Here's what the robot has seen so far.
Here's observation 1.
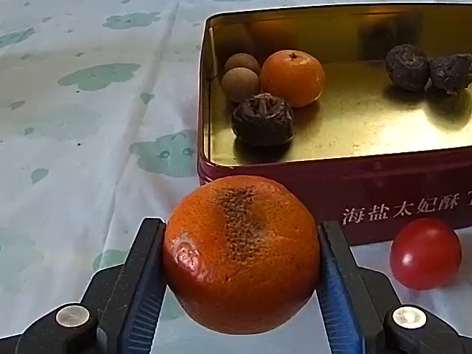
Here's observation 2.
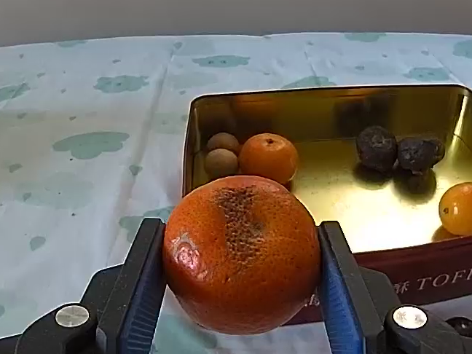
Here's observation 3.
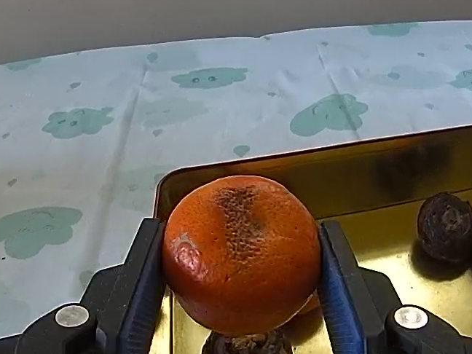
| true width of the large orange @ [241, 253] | 3.9 centimeters |
